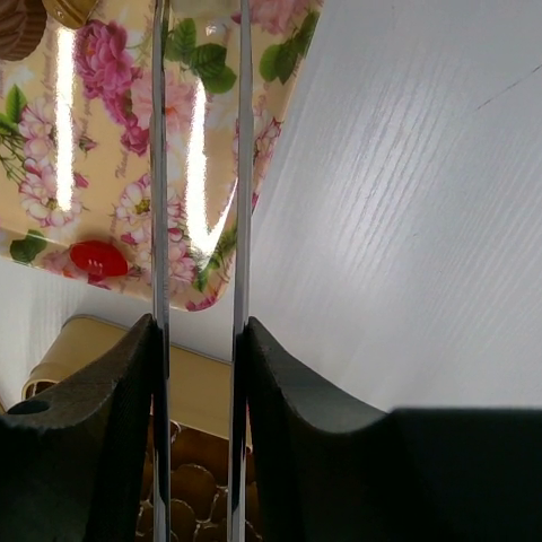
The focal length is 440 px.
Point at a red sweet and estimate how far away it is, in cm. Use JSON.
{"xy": [99, 259], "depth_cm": 24.5}
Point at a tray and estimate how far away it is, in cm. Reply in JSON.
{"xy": [42, 141], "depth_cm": 22.6}
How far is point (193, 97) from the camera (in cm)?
20.4
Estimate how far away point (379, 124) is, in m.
0.201
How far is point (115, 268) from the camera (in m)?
0.248
